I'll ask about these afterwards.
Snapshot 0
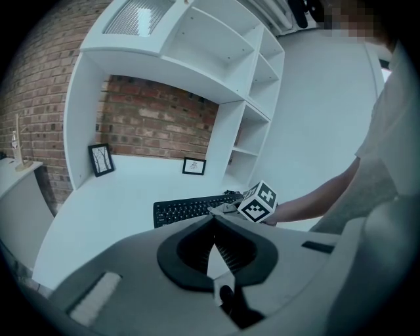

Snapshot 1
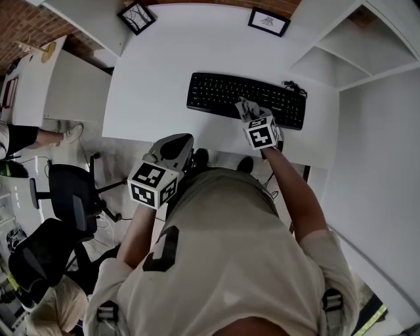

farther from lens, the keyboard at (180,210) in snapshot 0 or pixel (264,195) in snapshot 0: keyboard at (180,210) in snapshot 0
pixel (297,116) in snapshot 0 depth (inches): 21.1
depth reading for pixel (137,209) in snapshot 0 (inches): 10.9
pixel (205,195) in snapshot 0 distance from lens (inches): 19.0
